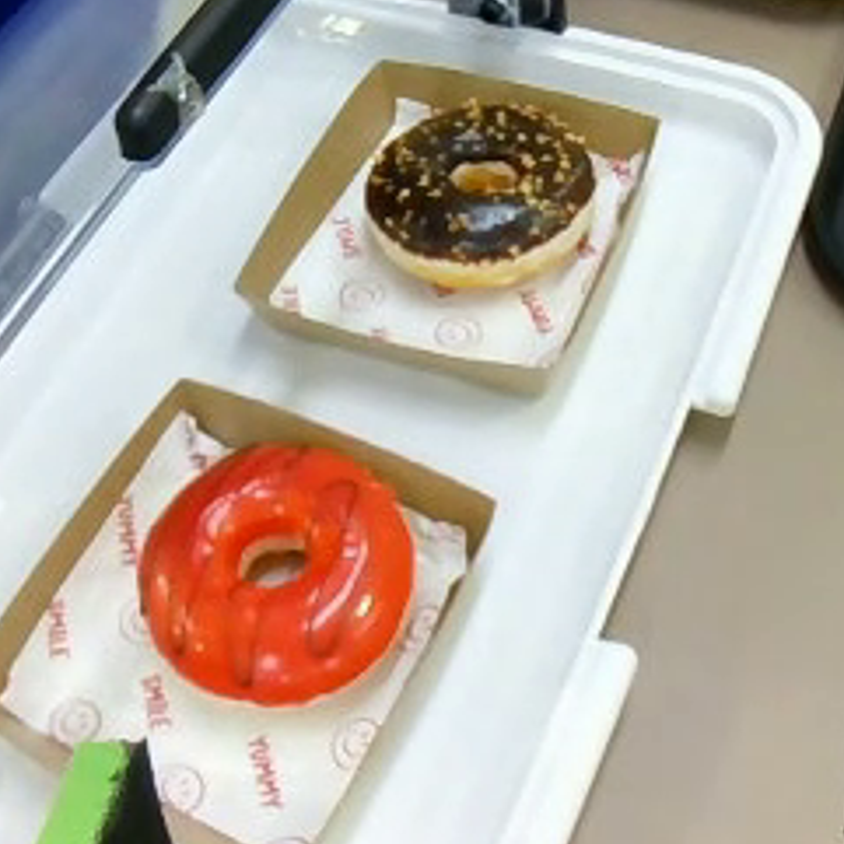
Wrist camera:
(1) If you reflected this image in a mirror held along its side edge, would the reflection show the red glazed donut at (274, 646) to the right or left of the chocolate donut at (474, 194)?
Solution: right
(2) In standard pixel coordinates, does the red glazed donut at (274, 646) have a smaller x-coordinate than the chocolate donut at (474, 194)?
Solution: yes
